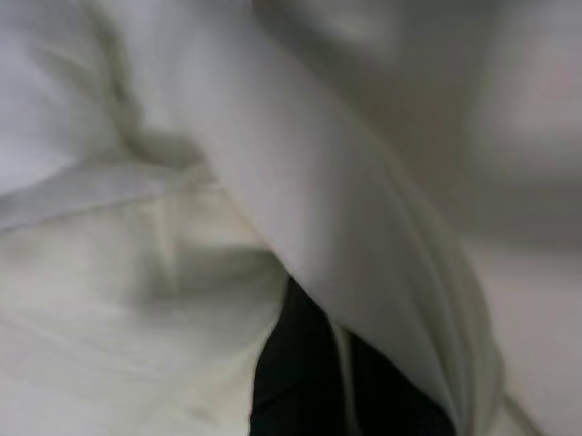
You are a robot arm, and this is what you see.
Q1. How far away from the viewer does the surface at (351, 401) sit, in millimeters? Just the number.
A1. 64

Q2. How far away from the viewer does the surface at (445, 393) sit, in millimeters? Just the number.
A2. 63

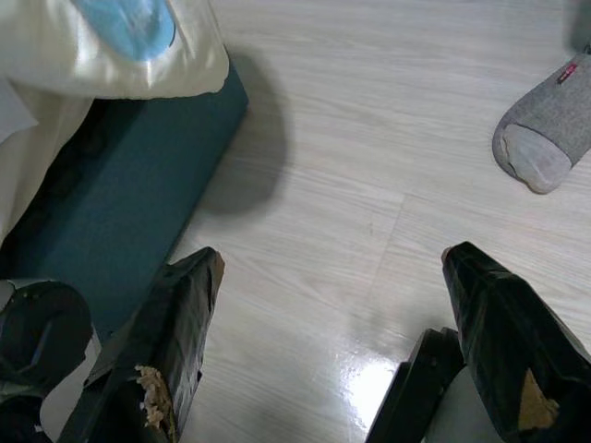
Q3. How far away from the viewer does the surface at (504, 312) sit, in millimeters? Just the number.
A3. 74

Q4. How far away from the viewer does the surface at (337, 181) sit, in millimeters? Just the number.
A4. 573

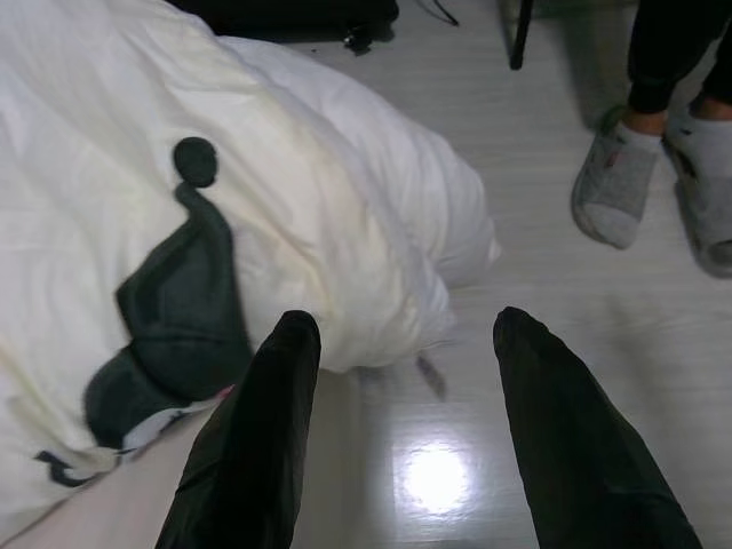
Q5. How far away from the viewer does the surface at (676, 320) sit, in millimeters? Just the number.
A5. 726

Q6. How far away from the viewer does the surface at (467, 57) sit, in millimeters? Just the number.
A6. 921

